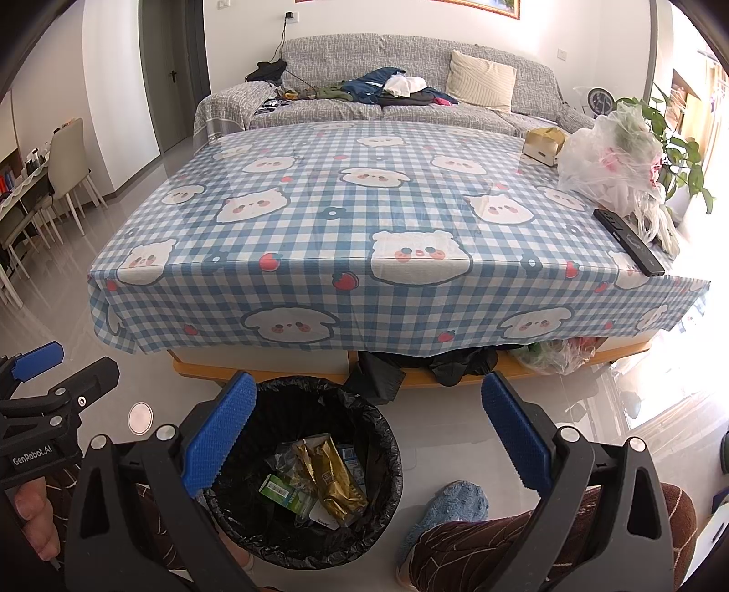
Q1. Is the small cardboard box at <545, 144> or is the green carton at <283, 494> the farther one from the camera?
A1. small cardboard box

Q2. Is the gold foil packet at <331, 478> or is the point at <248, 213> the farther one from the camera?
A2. gold foil packet at <331, 478>

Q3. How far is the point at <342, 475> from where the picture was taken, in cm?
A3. 40.3

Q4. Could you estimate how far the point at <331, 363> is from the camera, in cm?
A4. 47.4

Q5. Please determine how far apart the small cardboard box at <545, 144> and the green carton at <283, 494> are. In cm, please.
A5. 92.0

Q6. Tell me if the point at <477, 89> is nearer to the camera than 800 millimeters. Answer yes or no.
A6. no

